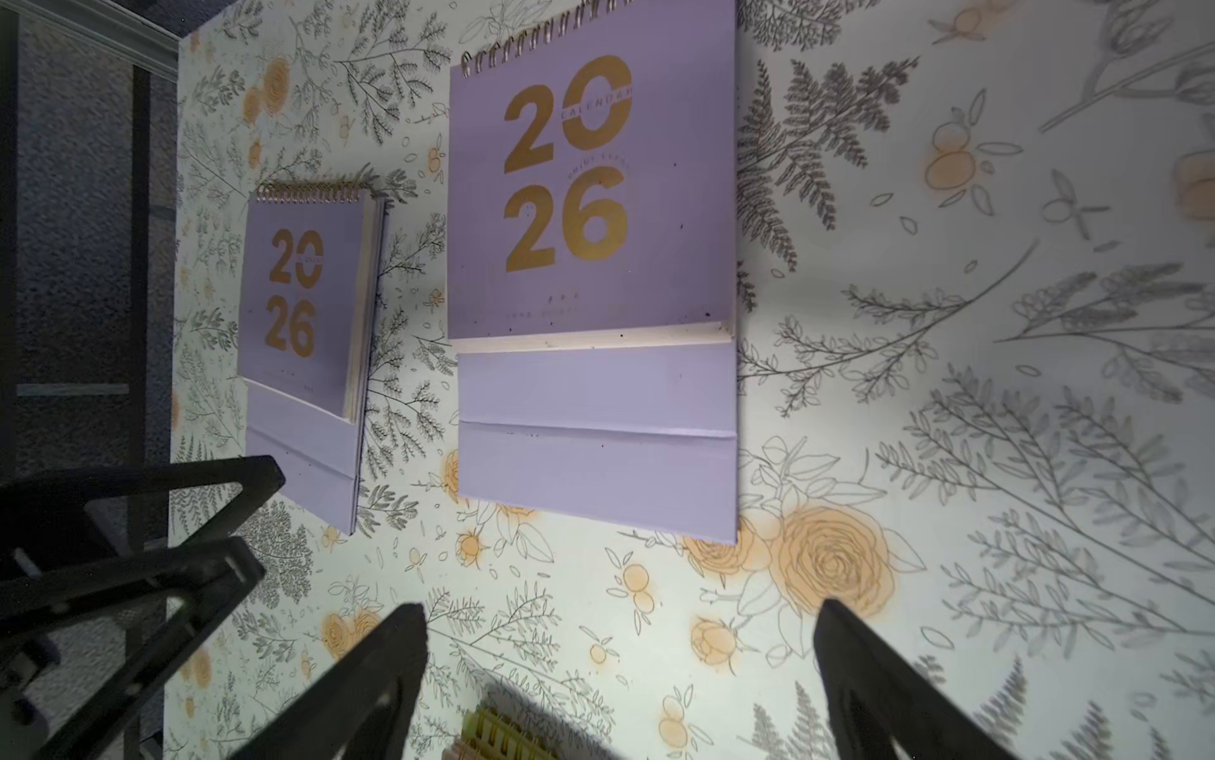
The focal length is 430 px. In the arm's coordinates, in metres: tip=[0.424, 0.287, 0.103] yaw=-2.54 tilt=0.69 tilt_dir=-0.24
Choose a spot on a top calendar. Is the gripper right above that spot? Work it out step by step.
Top calendar: pixel (592, 109)
Where the gripper would land: (721, 524)
Offset right in the picture ≈ -0.058 m
Offset up in the picture ≈ 0.175 m
Picture right, in the arm's axes = (cos(yaw), sin(yaw)) = (cos(-2.54), sin(-2.54)) = (-0.824, -0.566)
Picture up, in the arm's axes = (-sin(yaw), cos(yaw)) = (0.566, -0.824)
Move = offset right · picture right + offset up · picture up = -0.058 · (-0.824, -0.566) + 0.175 · (0.566, -0.824) = (0.147, -0.111) m
New position = tip + move = (0.424, 0.287) + (0.147, -0.111) = (0.571, 0.176) m
Length of the move = √(0.147² + (-0.111)²) = 0.184 m
Lined up (within 0.02 m)? 0.184 ≥ 0.02, so no
